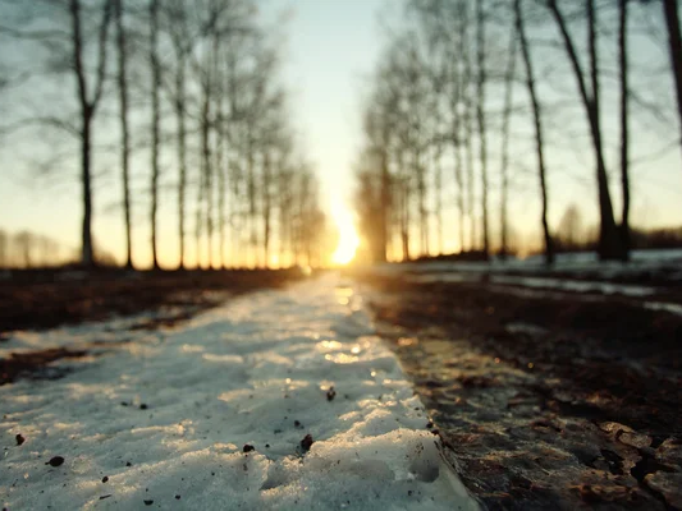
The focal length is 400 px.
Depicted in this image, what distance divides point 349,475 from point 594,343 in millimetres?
3188

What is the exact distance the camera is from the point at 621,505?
133 cm

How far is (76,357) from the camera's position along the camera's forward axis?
3.22m

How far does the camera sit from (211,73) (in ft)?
56.3

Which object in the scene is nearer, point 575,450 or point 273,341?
point 575,450

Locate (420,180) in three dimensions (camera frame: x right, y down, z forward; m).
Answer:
(4.40, -4.17, 22.65)

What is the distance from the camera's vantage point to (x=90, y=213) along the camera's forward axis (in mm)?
11784

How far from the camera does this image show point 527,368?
3.03m

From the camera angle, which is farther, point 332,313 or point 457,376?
point 332,313

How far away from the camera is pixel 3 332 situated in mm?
3879

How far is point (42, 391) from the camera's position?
2.40 m

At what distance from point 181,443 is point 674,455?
2035 millimetres

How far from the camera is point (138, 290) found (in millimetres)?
7265

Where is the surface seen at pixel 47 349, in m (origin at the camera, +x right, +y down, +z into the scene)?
(-2.54, 0.82, 3.40)

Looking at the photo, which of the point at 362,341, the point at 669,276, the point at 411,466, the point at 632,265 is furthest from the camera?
the point at 632,265

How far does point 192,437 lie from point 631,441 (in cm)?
195

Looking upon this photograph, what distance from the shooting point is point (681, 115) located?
8571 millimetres

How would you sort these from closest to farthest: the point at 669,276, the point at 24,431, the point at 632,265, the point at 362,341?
the point at 24,431 < the point at 362,341 < the point at 669,276 < the point at 632,265

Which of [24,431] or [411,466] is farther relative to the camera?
[24,431]

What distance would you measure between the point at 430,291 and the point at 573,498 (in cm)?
775

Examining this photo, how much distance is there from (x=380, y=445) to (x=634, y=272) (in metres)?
7.65

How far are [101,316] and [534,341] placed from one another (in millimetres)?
5024

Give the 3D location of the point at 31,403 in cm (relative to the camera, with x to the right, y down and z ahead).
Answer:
(-175, 84, 221)
